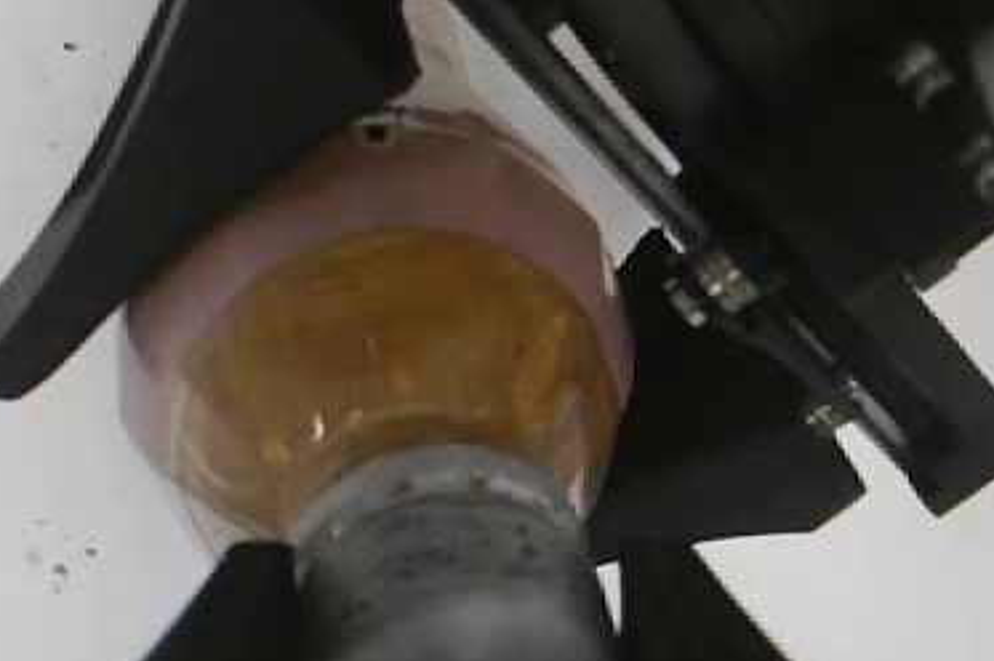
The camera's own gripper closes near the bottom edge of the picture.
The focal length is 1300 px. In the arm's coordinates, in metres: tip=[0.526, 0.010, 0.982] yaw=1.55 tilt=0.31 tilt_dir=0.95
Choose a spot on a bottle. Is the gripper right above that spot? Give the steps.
Bottle: at (377, 377)
Spot straight below the gripper: (463, 649)
Gap right in the picture ≈ -0.003 m
Gap up in the picture ≈ 0.019 m
Picture right, in the arm's axes = (cos(yaw), sin(yaw)) = (cos(1.55), sin(1.55)) = (0.021, 1.000)
Picture up, in the arm's axes = (-sin(yaw), cos(yaw)) = (-1.000, 0.021)
Move = gap right × picture right + gap up × picture up = -0.003 × (0.021, 1.000) + 0.019 × (-1.000, 0.021) = (-0.019, -0.003) m
Target = tip + move = (0.526, 0.010) + (-0.019, -0.003) = (0.507, 0.007) m
Distance to move = √((-0.019)² + (-0.003)²) = 0.019 m
Lined up (within 0.02 m)? 0.019 < 0.02, so yes
